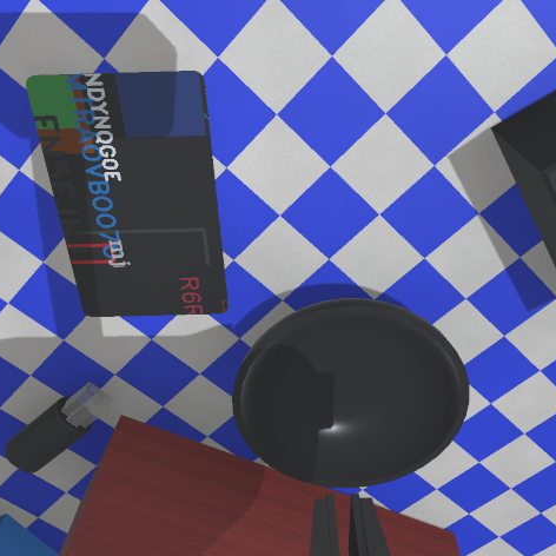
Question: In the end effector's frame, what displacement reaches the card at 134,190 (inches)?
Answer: 2.4 inches to the left, 1.6 inches up, 3.9 inches forward

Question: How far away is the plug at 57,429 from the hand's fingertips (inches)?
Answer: 5.8 inches

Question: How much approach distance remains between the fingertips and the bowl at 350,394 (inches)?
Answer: 3.9 inches

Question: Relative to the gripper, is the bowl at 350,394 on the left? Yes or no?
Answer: no

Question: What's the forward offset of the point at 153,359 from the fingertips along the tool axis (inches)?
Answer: 4.1 inches

